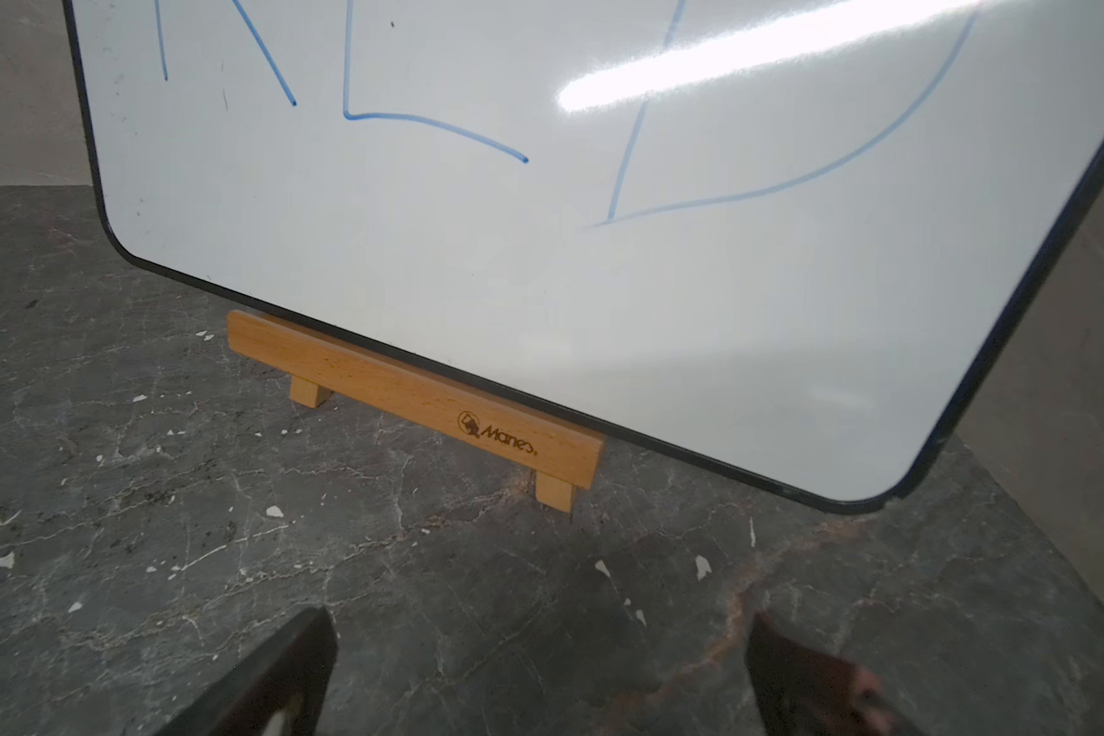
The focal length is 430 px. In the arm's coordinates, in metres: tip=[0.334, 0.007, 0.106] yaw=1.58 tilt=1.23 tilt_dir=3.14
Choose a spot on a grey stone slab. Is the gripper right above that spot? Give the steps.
Grey stone slab: at (512, 655)
Spot straight below the gripper: (540, 712)
Gap right in the picture ≈ -0.013 m
Gap up in the picture ≈ 0.017 m
Picture right, in the arm's axes = (cos(yaw), sin(yaw)) = (cos(1.58), sin(1.58)) = (-0.009, 1.000)
Picture up, in the arm's axes = (-sin(yaw), cos(yaw)) = (-1.000, -0.009)
Move = gap right × picture right + gap up × picture up = -0.013 × (-0.009, 1.000) + 0.017 × (-1.000, -0.009) = (-0.017, -0.013) m
New position = tip + move = (0.334, 0.007) + (-0.017, -0.013) = (0.317, -0.006) m
Length of the move = √((-0.017)² + (-0.013)²) = 0.021 m
Lined up (within 0.02 m)? 0.021 ≥ 0.02, so no
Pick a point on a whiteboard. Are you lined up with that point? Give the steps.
Whiteboard: at (703, 219)
Spot straight below the gripper: (540, 712)
Gap right in the picture ≈ 0.048 m
Gap up in the picture ≈ 0.109 m
Picture right, in the arm's axes = (cos(yaw), sin(yaw)) = (cos(1.58), sin(1.58)) = (-0.009, 1.000)
Picture up, in the arm's axes = (-sin(yaw), cos(yaw)) = (-1.000, -0.009)
Move = gap right × picture right + gap up × picture up = 0.048 × (-0.009, 1.000) + 0.109 × (-1.000, -0.009) = (-0.109, 0.047) m
New position = tip + move = (0.334, 0.007) + (-0.109, 0.047) = (0.225, 0.054) m
Length of the move = √((-0.109)² + 0.047²) = 0.119 m
Lined up (within 0.02 m)? 0.119 ≥ 0.02, so no
